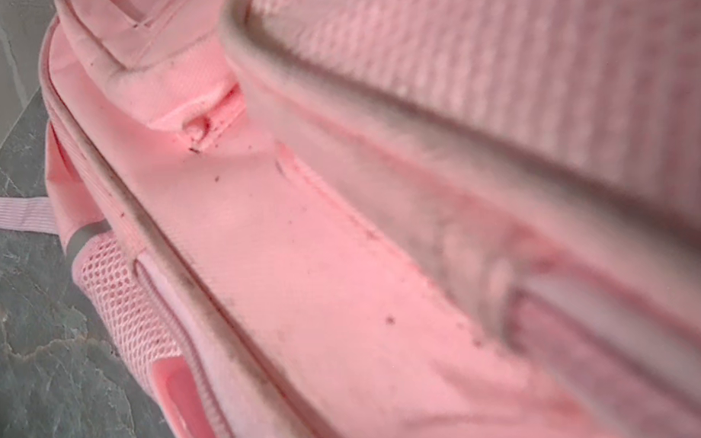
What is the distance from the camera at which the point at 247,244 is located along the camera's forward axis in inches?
3.29

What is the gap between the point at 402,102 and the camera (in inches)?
2.42

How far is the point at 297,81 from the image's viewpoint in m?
0.067

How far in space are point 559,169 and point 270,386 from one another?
4.6 cm

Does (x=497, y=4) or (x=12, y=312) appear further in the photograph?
(x=12, y=312)

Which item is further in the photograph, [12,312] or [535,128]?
[12,312]

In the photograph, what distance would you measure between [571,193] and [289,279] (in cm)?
3.9

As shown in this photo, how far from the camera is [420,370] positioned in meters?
0.071

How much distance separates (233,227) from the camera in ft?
0.282

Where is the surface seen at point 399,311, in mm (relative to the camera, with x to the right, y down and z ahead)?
(6, 12, 72)

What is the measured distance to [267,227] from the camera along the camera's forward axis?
0.271 feet

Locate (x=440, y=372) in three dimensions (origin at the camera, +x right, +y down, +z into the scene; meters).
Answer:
(0.010, 0.018, 0.070)

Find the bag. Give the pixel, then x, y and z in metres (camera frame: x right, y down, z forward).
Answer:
(548, 162), at (0.018, -0.005, 0.056)

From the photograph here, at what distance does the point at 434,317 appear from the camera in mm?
70

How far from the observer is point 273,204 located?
0.083 metres

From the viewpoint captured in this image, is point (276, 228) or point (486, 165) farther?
point (276, 228)
